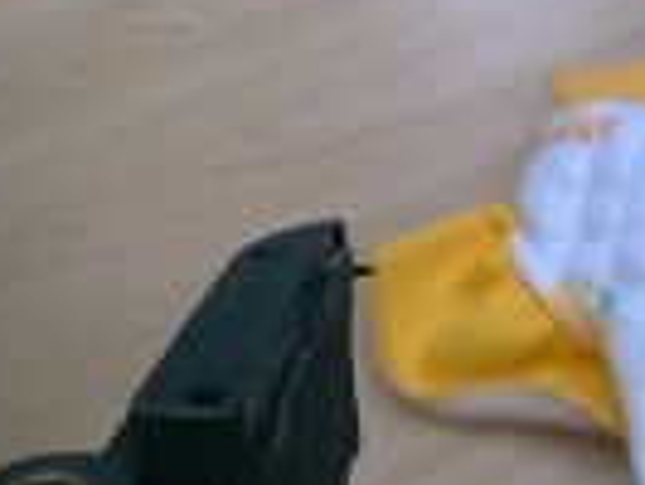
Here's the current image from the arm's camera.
- I'd like to know the distance between the spot at (x=235, y=346) and the spot at pixel (x=487, y=327). Reply in plain English.
- The vector from the spot at (x=235, y=346) to the spot at pixel (x=487, y=327) has a length of 13.6 centimeters.
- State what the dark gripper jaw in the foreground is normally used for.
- It is used for grasping and holding objects.
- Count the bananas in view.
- None are visible.
- Depth of the spot at pixel (x=487, y=327) from the viewer? Reply in plain English.
- The spot at pixel (x=487, y=327) appears at a camera distance of 21.0 centimeters.
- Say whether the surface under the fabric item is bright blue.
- No, it is a light wood colour.
